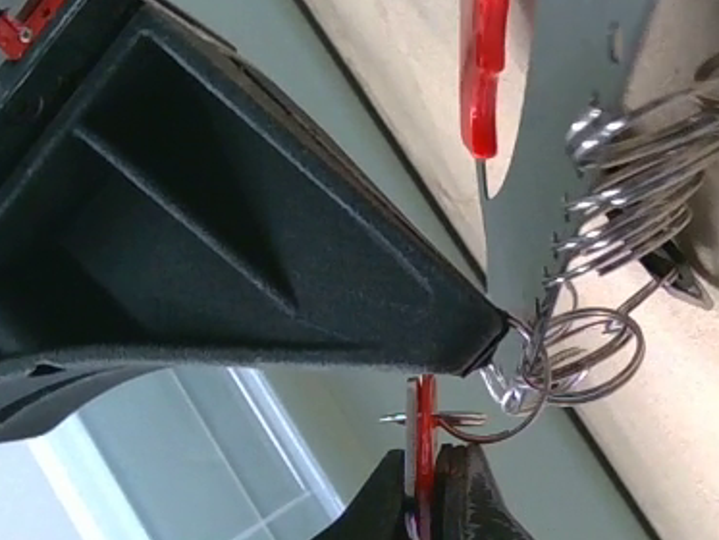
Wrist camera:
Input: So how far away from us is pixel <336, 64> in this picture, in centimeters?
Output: 43.1 cm
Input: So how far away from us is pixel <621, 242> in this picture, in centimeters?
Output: 14.8 cm
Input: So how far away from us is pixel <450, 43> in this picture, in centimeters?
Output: 24.6 cm
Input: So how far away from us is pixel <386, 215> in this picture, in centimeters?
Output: 14.3 cm
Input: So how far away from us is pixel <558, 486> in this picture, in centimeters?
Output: 35.8 cm
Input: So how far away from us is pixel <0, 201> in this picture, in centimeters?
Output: 15.1 cm
